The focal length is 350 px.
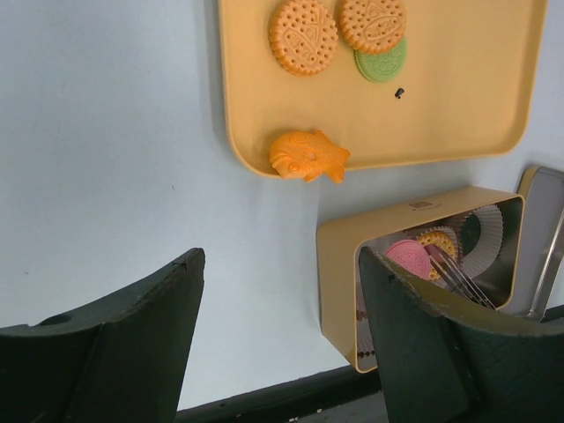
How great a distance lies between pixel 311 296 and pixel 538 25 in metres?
0.326

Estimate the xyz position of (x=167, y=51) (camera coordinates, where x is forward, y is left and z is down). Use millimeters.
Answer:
(200, 68, -95)

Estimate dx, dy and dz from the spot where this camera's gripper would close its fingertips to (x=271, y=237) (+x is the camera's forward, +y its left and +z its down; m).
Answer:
(0.111, 0.008, 0.000)

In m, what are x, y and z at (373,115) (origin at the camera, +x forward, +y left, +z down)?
(0.271, -0.069, -0.078)

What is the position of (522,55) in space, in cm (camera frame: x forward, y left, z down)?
(32.7, -22.8, -15.3)

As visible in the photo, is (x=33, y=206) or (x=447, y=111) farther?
(x=447, y=111)

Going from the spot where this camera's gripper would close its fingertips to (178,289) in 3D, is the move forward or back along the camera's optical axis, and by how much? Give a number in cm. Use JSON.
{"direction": "back", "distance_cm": 3.5}

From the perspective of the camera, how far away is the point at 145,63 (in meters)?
0.196

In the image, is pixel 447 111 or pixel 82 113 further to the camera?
pixel 447 111

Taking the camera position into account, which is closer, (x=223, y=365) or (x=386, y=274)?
(x=386, y=274)

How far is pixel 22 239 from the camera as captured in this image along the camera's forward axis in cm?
19.1

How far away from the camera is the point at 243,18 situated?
0.692 ft

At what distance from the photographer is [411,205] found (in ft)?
0.973

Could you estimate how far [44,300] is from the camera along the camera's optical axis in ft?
0.668

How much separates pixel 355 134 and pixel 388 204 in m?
0.074

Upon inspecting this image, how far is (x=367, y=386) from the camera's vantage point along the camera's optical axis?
356 mm

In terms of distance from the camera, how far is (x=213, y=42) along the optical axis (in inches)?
8.23

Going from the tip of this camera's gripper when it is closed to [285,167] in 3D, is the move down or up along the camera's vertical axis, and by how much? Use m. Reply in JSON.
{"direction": "up", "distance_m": 0.048}

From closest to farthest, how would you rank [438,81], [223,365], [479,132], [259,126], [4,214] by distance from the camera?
[4,214]
[259,126]
[223,365]
[438,81]
[479,132]

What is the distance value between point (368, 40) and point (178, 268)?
202 mm

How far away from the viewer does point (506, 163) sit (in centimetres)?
36.1

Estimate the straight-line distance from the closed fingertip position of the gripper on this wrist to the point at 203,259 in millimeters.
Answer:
34

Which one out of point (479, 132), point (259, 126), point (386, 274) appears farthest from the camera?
point (479, 132)

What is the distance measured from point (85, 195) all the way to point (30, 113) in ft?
0.164

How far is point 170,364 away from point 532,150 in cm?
42.5

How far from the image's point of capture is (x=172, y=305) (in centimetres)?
10.9
